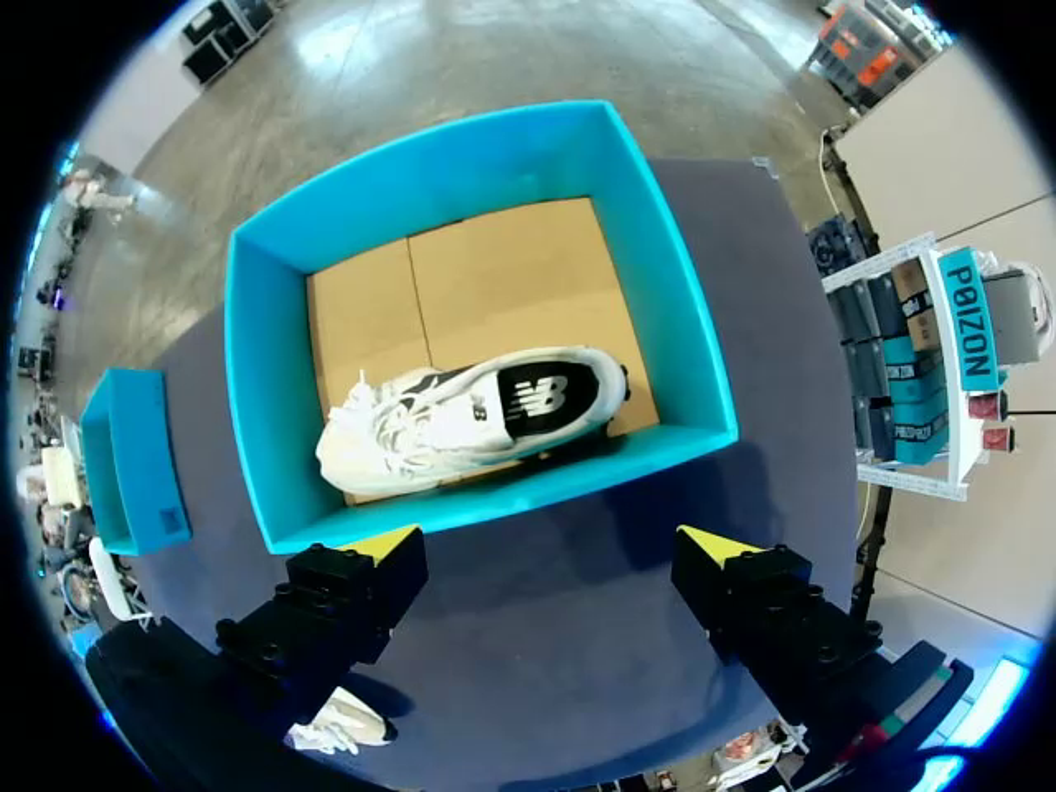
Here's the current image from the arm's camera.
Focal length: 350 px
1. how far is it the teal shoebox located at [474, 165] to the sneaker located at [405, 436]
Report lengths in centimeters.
24.7 cm.
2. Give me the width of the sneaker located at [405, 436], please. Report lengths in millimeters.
71 mm.
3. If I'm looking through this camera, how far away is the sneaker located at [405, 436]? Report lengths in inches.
9.7 in.
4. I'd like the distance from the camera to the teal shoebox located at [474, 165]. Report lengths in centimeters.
25.8 cm.
